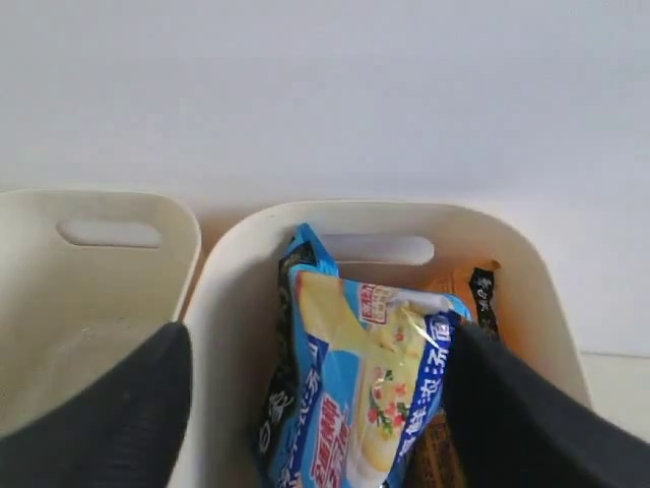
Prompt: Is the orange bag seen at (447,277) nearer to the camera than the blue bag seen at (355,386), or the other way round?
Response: The blue bag is nearer.

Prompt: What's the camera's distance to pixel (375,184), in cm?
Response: Somewhere near 28.3 centimeters.

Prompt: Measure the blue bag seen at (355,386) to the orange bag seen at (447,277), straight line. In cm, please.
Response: I'd say 11.0 centimeters.

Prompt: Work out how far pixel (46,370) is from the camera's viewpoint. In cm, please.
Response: Pixel (46,370) sits about 38.5 centimeters away.

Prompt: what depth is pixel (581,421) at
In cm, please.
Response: Somewhere near 7.7 centimeters.

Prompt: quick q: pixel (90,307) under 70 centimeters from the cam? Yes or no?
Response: Yes.

